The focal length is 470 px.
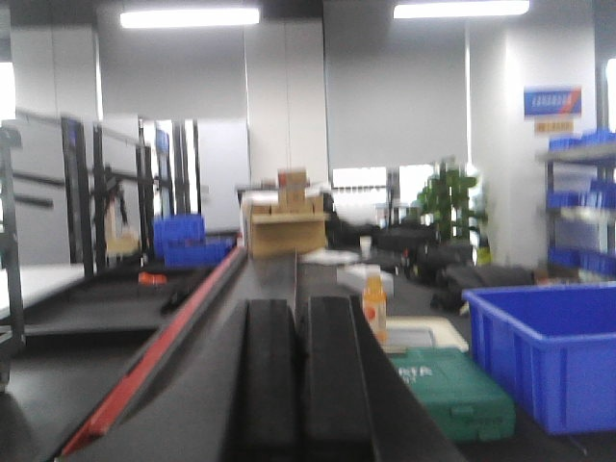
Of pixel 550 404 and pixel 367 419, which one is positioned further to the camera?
pixel 550 404

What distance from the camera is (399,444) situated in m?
0.07

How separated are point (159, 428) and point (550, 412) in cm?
89.9

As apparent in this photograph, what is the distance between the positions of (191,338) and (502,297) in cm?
80.8

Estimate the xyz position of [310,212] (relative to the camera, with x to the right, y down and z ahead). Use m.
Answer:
(0.071, 0.011, 2.872)

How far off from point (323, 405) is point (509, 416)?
2.788 feet

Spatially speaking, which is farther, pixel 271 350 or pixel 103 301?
pixel 103 301

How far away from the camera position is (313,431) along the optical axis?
2.97 inches

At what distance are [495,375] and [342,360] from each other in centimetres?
104.1

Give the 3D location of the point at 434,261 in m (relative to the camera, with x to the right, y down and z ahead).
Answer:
(0.572, 0.214, 2.010)

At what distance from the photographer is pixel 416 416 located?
3.15 inches

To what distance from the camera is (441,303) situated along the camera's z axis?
158.3 cm

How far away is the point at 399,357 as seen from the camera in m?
0.97

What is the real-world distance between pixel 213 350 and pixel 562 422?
89.5 cm

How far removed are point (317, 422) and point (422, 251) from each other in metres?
2.09

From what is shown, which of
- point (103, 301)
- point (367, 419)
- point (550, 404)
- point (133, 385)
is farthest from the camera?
point (103, 301)

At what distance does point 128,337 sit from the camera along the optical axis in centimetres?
164.8

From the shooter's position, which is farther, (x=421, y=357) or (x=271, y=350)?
(x=421, y=357)

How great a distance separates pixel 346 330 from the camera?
101 millimetres

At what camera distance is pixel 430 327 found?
1361mm

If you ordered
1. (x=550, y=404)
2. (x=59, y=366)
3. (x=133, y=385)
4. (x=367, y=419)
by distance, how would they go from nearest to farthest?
(x=367, y=419) < (x=550, y=404) < (x=133, y=385) < (x=59, y=366)

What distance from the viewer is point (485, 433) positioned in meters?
0.79

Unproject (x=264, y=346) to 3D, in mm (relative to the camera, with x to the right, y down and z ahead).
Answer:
(-7, 28, 98)
